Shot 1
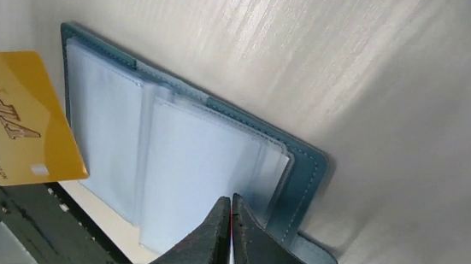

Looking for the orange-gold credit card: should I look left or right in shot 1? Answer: Left.
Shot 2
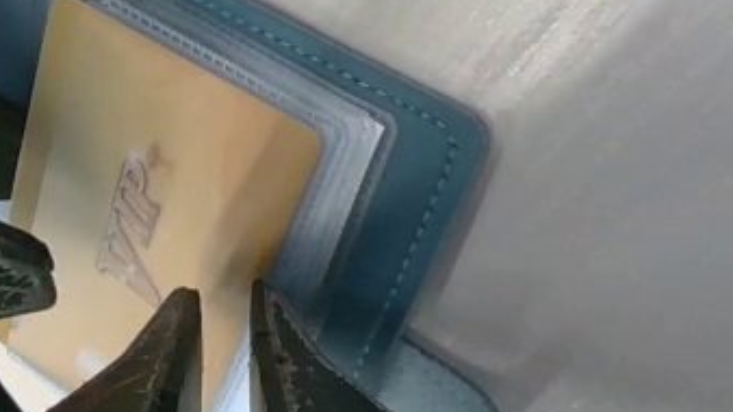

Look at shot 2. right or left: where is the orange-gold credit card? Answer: Left.
